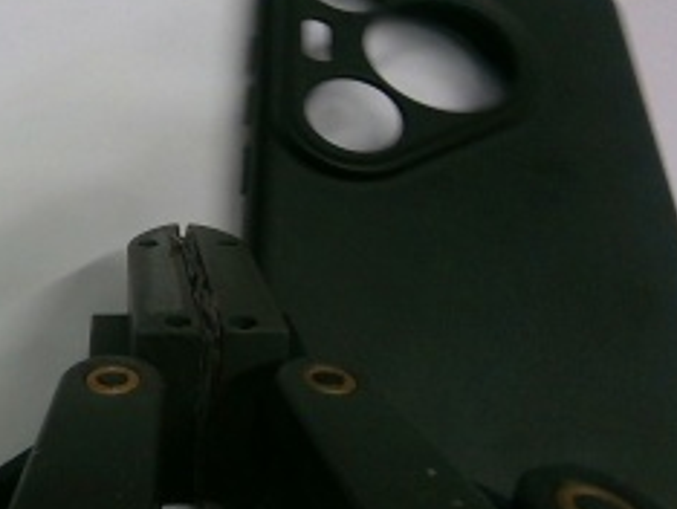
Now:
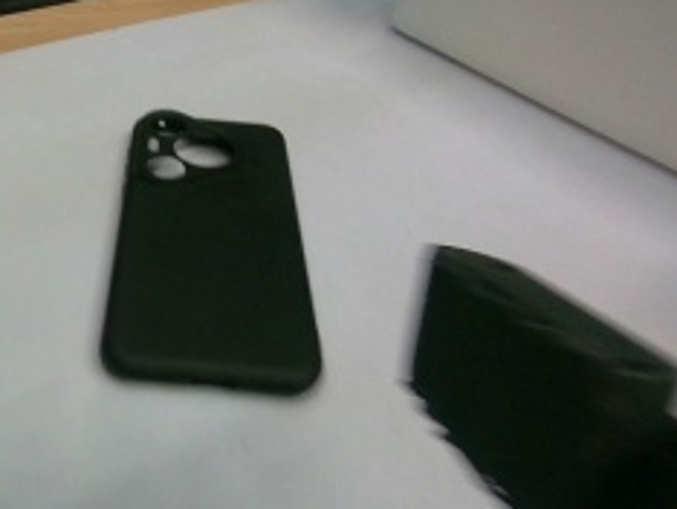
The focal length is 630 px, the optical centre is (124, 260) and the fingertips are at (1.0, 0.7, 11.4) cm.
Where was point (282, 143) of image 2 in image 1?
[614, 18]
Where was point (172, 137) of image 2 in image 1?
[360, 14]
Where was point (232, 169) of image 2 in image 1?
[515, 116]
